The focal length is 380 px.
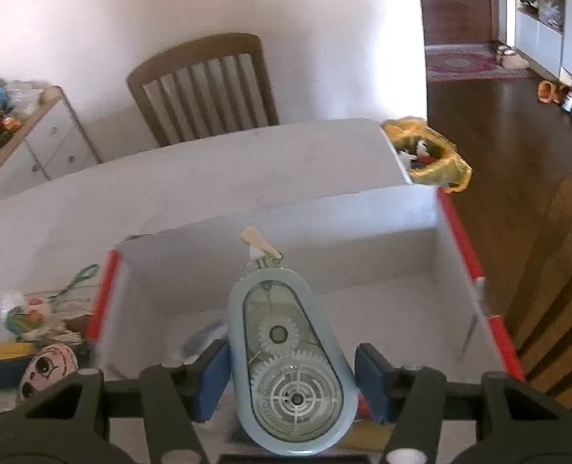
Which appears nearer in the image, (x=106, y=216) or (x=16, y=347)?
(x=16, y=347)

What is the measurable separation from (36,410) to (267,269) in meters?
0.096

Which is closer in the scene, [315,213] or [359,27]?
[315,213]

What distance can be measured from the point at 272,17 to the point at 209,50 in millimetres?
221

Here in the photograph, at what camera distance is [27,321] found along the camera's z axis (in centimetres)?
37.5

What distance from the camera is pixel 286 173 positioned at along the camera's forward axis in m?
0.505

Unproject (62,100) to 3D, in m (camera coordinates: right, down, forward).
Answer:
(-0.821, -0.501, 1.183)

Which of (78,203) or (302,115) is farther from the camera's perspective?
(302,115)

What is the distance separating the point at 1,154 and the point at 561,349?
1.415m

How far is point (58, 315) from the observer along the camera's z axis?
416 mm

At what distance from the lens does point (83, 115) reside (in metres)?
1.268

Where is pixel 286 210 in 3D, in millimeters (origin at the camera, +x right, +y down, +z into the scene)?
(1, -16, 292)

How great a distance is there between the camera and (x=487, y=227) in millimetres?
1309

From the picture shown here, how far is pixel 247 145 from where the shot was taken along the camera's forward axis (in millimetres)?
577

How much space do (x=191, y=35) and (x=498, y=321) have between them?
121.6 centimetres

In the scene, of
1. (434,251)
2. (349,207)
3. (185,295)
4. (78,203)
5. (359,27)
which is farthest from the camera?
(359,27)

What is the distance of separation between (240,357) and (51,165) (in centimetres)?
127.5

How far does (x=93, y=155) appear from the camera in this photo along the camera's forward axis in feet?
4.473

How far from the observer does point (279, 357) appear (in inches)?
5.18

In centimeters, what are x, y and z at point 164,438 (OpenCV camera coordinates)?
(-2.3, 3.8, 6.2)

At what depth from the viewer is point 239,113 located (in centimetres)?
123.3

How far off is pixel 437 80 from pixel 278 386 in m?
2.466

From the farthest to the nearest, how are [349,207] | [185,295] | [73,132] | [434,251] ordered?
[73,132]
[185,295]
[434,251]
[349,207]
